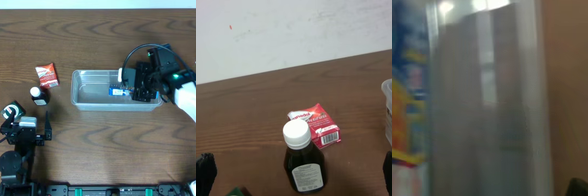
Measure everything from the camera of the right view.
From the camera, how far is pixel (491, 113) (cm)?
about 24.2 cm
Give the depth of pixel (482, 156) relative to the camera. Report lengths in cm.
about 23.9 cm
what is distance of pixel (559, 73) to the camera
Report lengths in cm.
about 27.3 cm
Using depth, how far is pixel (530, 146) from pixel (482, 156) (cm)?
about 4.3 cm
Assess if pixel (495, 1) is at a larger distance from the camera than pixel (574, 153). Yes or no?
no
